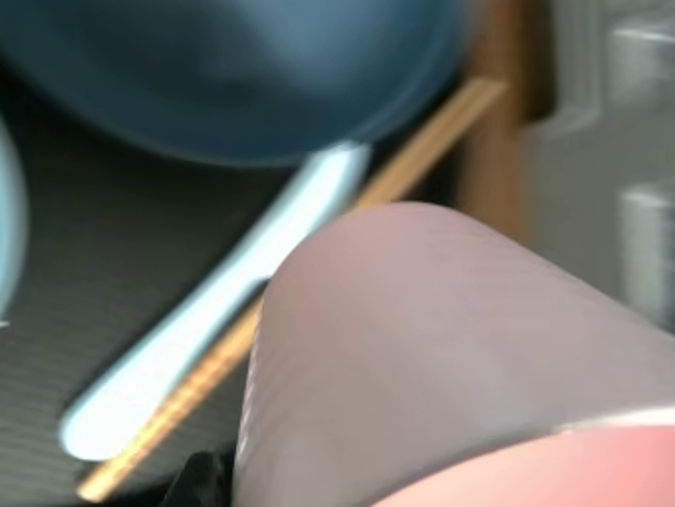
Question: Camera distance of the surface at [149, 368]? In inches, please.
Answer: Maybe 9.2 in.

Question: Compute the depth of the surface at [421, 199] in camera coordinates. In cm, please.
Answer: It's roughly 29.2 cm from the lens.

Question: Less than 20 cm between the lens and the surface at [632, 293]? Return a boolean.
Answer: false

